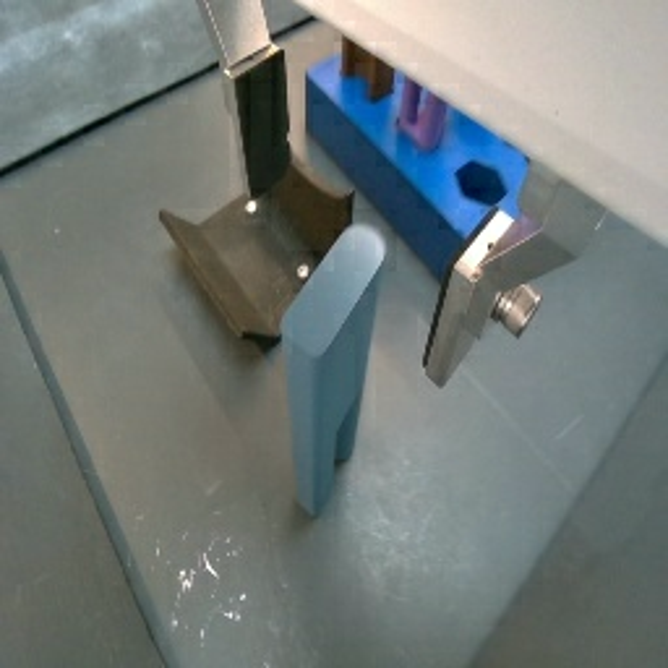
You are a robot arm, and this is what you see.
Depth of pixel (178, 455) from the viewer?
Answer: That's 11.2 inches.
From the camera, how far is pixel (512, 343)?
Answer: It's about 13.0 inches away.
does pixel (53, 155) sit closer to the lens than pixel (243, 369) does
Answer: no
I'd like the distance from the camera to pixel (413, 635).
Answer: I'd say 9.4 inches.
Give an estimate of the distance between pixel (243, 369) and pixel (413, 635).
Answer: Best guess: 7.0 inches.
